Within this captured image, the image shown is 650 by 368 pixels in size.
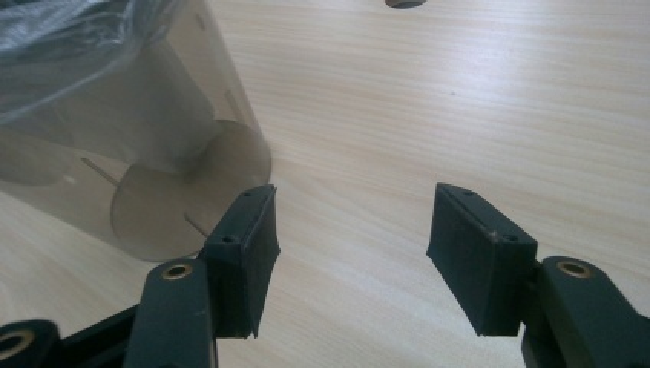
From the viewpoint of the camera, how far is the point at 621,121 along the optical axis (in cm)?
22.9

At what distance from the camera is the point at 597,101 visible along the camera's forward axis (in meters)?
0.24

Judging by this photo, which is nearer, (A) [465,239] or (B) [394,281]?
(A) [465,239]

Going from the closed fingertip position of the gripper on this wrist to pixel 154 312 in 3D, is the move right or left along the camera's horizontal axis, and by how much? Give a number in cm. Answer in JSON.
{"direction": "left", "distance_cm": 3.8}

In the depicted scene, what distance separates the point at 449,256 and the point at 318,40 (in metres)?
0.33

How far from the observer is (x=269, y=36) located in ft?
1.28

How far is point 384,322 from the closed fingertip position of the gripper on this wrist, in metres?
0.10

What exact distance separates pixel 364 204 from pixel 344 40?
208mm

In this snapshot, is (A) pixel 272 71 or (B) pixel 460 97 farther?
(A) pixel 272 71

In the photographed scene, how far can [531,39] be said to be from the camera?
297 millimetres

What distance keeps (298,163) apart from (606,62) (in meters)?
0.26

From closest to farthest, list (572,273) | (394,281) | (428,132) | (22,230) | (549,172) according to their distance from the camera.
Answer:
(572,273)
(394,281)
(549,172)
(428,132)
(22,230)

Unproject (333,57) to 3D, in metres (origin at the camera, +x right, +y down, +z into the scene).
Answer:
(0.010, -0.131, 0.340)

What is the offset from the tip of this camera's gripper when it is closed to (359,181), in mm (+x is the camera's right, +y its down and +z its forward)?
(17, -11, 131)

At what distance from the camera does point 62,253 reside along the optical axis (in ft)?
0.85

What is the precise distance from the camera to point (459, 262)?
0.286 ft

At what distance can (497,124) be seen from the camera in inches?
9.76

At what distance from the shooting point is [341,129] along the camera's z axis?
278mm

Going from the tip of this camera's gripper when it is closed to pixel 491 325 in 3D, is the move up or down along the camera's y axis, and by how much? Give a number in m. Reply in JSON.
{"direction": "down", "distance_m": 0.024}

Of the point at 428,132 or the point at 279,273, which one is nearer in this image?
the point at 279,273

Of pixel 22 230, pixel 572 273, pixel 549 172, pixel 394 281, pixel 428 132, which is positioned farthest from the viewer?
pixel 22 230

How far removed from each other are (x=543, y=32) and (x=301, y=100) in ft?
0.75

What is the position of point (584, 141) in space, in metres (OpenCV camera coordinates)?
(0.178, -0.030, 0.225)

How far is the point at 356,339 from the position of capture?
18.3 centimetres

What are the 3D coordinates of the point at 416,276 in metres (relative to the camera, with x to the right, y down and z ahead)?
(0.055, 0.054, 0.197)

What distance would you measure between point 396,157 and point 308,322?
5.20 inches

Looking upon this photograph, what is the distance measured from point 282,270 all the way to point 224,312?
144 millimetres
